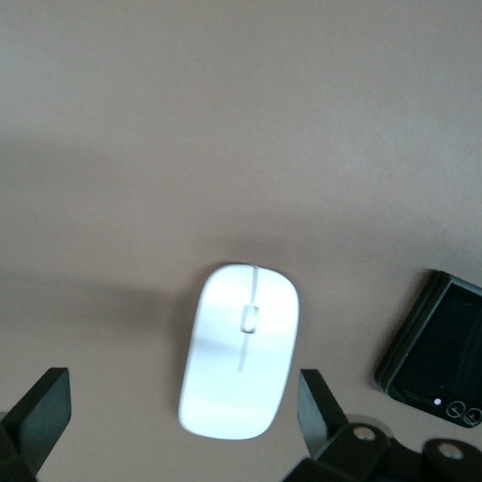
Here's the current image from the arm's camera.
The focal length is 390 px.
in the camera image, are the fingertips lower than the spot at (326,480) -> No.
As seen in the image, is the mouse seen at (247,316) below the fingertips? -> No.
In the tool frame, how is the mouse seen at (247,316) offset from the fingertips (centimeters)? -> Move the gripper 3.0 cm to the right, 2.1 cm up and 4.2 cm forward.
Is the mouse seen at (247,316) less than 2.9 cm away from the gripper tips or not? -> No.
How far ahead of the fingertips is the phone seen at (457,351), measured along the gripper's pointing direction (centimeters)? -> Roughly 6.6 cm.
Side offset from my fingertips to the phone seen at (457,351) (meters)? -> 0.158 m to the right, more or less.
